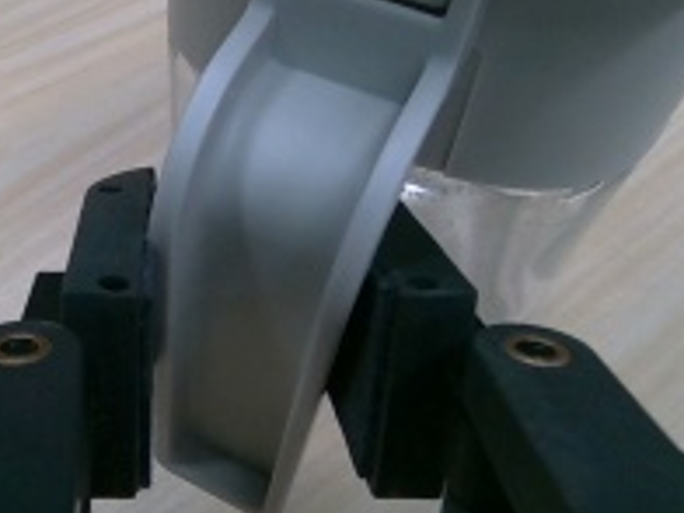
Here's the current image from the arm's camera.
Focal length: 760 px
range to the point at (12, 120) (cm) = 18.8
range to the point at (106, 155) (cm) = 18.6
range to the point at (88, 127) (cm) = 19.0
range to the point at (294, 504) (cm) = 14.6
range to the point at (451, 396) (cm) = 8.5
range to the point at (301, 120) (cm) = 7.8
